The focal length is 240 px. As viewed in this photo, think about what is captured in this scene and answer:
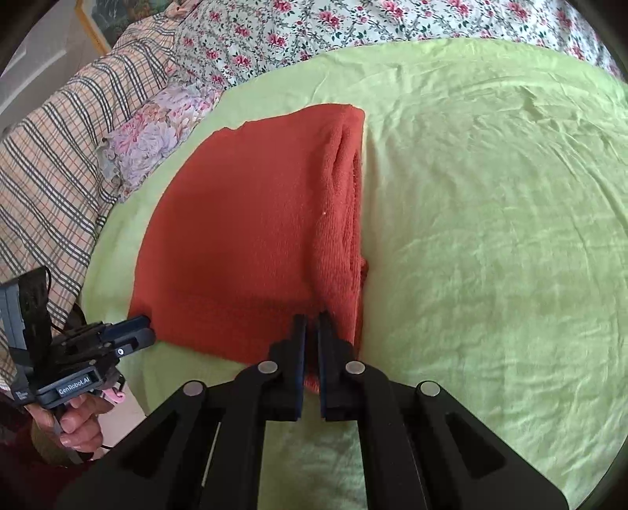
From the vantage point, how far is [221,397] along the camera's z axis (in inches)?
2.61

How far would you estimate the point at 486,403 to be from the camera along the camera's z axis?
0.06m

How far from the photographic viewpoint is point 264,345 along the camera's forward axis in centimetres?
13.2

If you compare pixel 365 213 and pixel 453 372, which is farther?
pixel 365 213

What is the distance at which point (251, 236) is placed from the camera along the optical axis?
0.16 metres

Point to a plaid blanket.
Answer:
(47, 156)

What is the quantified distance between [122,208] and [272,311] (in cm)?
63.8

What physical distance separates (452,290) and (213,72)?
83.0 cm

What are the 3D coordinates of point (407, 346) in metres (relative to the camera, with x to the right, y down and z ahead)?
(0.043, 0.039, 0.098)

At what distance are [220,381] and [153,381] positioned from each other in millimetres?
86

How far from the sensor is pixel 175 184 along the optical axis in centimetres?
24.0

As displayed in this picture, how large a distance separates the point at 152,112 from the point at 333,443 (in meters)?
0.85

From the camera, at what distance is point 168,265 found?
186 mm

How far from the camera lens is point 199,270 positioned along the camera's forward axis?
0.546 feet

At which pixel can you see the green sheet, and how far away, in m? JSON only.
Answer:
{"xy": [490, 235], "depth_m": 0.107}

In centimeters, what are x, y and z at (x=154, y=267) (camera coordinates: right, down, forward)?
(-14.8, 0.7, 19.6)

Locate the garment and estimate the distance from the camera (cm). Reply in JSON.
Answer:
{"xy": [243, 243], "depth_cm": 15.7}

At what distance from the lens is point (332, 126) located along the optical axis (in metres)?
0.20

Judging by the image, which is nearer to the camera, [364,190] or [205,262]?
[205,262]

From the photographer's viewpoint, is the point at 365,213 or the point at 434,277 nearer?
the point at 434,277
